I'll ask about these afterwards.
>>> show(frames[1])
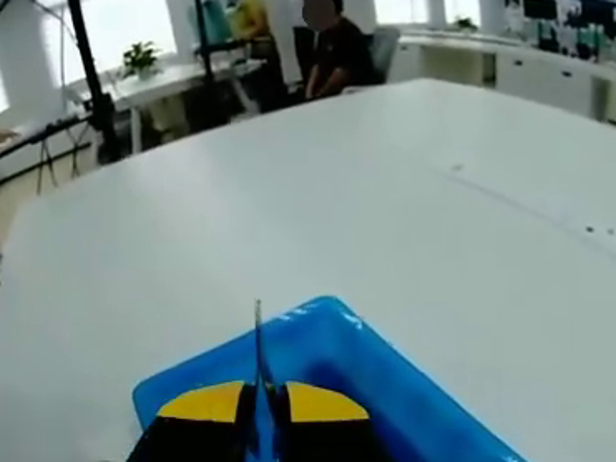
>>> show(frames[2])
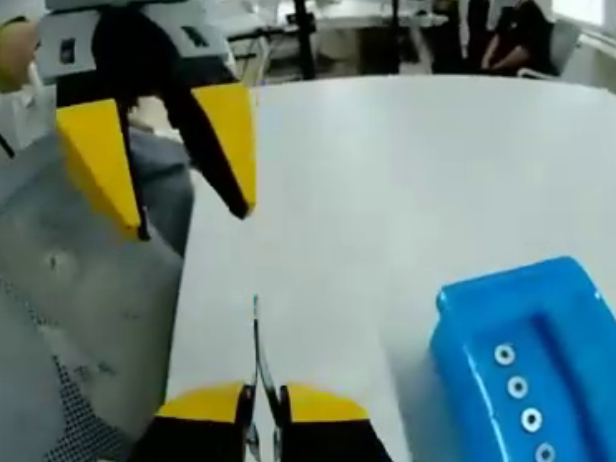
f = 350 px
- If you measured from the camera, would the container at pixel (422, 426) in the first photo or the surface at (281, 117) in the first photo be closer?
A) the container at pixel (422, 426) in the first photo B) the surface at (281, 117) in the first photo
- A
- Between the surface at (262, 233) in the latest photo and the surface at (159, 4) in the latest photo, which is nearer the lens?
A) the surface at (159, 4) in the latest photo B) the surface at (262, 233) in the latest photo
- A
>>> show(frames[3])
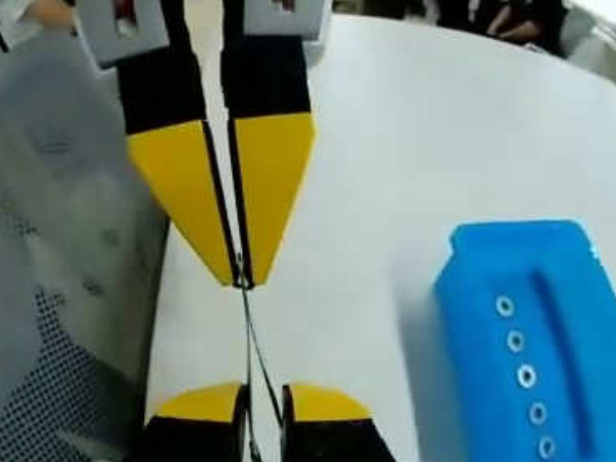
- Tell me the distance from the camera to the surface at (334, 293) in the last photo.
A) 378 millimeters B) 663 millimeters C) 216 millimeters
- C
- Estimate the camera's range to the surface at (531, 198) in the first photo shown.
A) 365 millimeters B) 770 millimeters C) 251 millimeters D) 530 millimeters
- A
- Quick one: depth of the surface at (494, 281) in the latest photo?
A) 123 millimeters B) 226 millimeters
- B
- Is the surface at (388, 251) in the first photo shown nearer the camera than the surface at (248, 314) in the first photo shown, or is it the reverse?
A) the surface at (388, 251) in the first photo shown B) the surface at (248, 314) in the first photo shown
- B
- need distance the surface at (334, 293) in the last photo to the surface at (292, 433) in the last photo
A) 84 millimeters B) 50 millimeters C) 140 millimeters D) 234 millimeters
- C
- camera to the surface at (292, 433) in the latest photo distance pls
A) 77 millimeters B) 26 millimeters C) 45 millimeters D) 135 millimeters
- A
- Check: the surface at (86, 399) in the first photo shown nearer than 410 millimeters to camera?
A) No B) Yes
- B
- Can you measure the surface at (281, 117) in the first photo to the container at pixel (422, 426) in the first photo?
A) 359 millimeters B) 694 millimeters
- B
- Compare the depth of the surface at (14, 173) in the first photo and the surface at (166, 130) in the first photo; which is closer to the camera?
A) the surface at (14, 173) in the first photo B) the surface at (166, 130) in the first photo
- B
